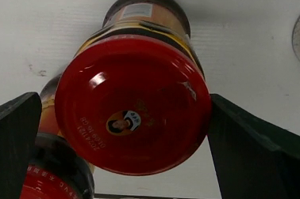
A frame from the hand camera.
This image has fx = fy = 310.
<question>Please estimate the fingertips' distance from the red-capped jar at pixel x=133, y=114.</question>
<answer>1.0 inches</answer>
